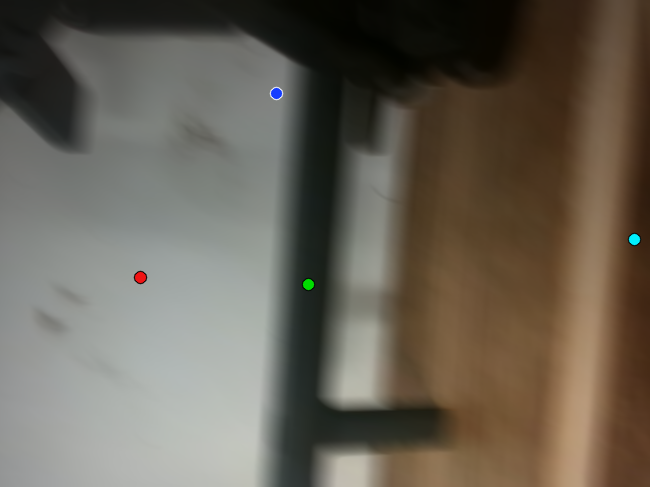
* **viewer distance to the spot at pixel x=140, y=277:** 10 in
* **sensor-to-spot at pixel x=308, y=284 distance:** 6 in
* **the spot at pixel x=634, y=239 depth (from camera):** 6 in
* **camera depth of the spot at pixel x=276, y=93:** 10 in
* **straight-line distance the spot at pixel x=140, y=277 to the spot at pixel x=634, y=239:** 7 in
